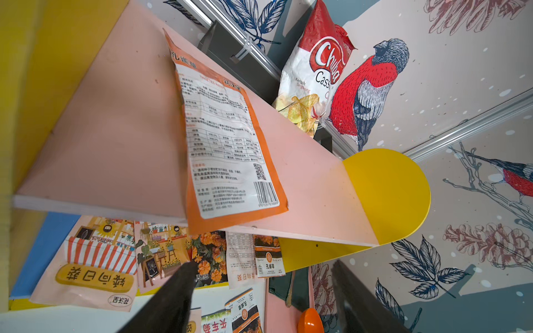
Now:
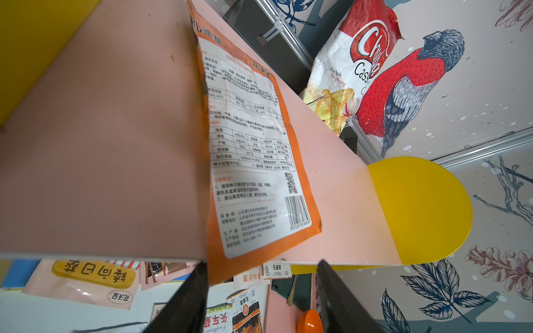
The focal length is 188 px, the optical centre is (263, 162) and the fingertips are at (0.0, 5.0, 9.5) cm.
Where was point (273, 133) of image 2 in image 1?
[243, 133]
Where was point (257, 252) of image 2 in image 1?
[228, 218]
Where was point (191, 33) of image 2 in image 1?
[170, 61]
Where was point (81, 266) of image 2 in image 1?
[82, 274]
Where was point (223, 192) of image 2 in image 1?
[199, 174]
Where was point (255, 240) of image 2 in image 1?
[225, 208]
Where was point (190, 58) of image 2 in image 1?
[170, 79]
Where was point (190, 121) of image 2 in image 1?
[172, 125]
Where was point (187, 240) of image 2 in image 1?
[171, 206]
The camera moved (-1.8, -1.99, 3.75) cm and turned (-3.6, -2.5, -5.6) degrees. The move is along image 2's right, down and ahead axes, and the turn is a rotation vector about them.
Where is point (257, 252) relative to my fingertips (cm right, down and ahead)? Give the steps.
Same point in image 1: (228, 218)
Lens distortion: small
Corrected for the turn = (228, 218) rotated by (3.6, 2.5, 5.6) degrees = (232, 202)
Parallax in y = 202 − 252 = -50 px
Pixels from centre = 202 − 162 = 40 px
Depth = (focal length × move down − pixels from centre × move ahead) / parallax = (188 × (-1.99) − 40 × 3.75) / (-50) = (-374.12 − 150) / (-50) = -524.12 / (-50) = 10.5 cm
Right of the camera ≈ -0.3 cm
Down from the camera ≈ 4.7 cm
From the fingertips = (right, down, depth) − fingertips = (-0.3, 4.7, 10.5) − (0.0, 5.0, 9.5) = (-0.3, -0.3, 1.0) cm
Would the fingertips close on that exact spot? maybe
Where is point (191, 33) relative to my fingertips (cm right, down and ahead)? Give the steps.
Same point in image 1: (170, 61)
Lens distortion: small
Corrected for the turn = (170, 61) rotated by (3.6, 2.5, 5.6) degrees = (188, 39)
Parallax in y = 39 − 33 = 6 px, too small to triangulate
Estimated depth ≈ 13.4 cm
Right of the camera ≈ -5.2 cm
Down from the camera ≈ -8.6 cm
From the fingertips = (right, down, depth) − fingertips = (-5.2, -8.6, 13.4) − (0.0, 5.0, 9.5) = (-5.2, -13.6, 3.9) cm
Would the fingertips close on that exact spot? no
